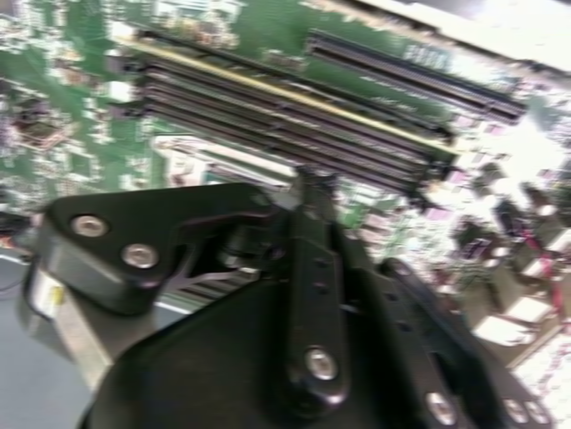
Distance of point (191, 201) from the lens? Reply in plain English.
The distance between the lens and point (191, 201) is 3.7 inches.
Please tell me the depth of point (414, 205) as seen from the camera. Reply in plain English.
From where the picture was taken, point (414, 205) is about 6.4 inches away.
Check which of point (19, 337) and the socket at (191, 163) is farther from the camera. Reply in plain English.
Measured from the camera, the farther of point (19, 337) and the socket at (191, 163) is point (19, 337).
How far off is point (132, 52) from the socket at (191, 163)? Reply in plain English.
The distance separating the socket at (191, 163) and point (132, 52) is roughly 2.1 inches.
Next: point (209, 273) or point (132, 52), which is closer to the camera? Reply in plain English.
For point (209, 273) versus point (132, 52), closer to the camera is point (209, 273).
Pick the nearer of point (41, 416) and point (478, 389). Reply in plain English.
Of the two, point (41, 416) and point (478, 389), the one nearest the camera is point (478, 389).
